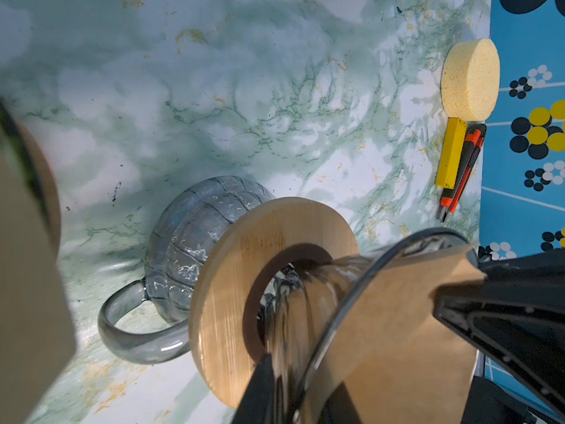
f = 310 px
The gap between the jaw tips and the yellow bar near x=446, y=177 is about 16.0 inches.
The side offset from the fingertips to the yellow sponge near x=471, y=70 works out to 8.9 inches right.
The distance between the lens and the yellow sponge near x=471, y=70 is 15.4 inches.
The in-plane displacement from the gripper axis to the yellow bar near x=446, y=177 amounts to 8.5 inches right and 3.6 inches down.
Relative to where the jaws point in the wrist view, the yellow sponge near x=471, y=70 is 1.5 inches up.
